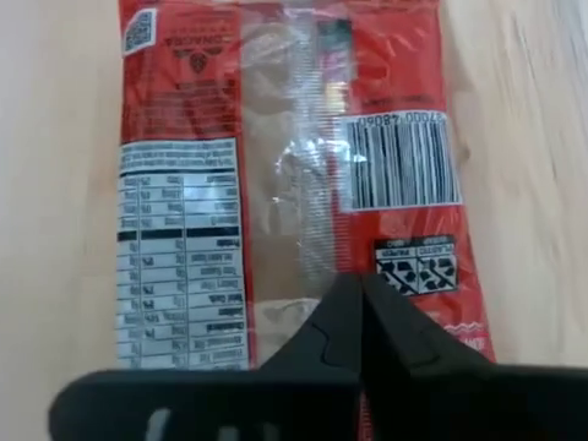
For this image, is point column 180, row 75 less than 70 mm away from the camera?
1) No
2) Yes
1
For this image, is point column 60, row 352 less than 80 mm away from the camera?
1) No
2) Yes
1
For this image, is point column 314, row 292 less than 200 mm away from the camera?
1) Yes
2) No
1
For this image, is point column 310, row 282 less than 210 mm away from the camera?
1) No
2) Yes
2
